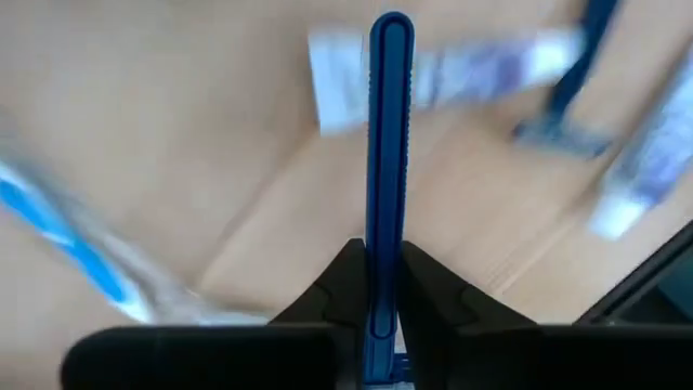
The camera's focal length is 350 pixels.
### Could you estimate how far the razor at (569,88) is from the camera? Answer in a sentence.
The razor at (569,88) lies at roughly 165 millimetres from the camera.

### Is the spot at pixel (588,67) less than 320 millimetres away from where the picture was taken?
Yes

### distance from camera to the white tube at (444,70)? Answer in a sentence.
In camera coordinates, the white tube at (444,70) has a depth of 152 millimetres.

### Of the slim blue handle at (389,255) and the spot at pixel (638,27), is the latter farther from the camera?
Yes

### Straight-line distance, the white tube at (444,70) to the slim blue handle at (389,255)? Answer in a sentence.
The direct distance between the white tube at (444,70) and the slim blue handle at (389,255) works out to 99 millimetres.

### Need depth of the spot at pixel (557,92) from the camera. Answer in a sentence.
The spot at pixel (557,92) lies at roughly 166 millimetres from the camera.

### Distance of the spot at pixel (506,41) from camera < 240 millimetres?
Yes

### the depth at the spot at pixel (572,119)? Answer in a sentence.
Seen from the camera, the spot at pixel (572,119) lies at a depth of 174 millimetres.

